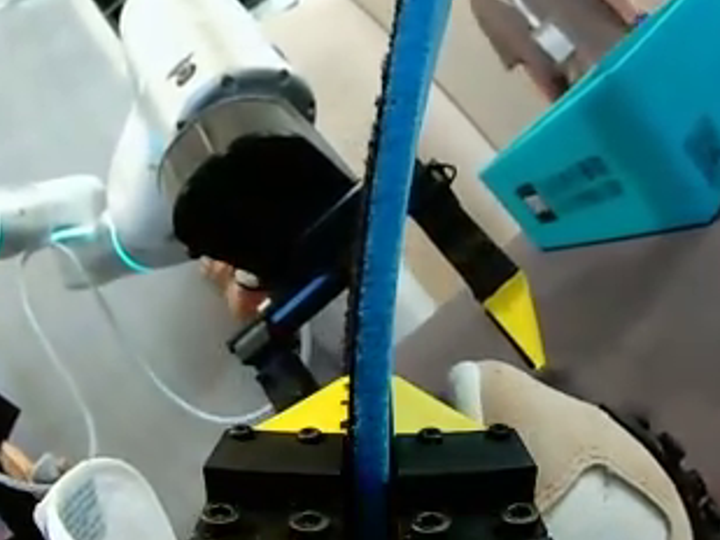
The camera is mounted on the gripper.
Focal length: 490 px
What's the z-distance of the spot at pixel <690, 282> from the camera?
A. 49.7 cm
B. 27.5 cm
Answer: B
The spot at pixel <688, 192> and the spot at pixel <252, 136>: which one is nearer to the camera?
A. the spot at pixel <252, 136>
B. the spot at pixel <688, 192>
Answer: A
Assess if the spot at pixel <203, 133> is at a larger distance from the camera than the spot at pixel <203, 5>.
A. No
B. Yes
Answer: A
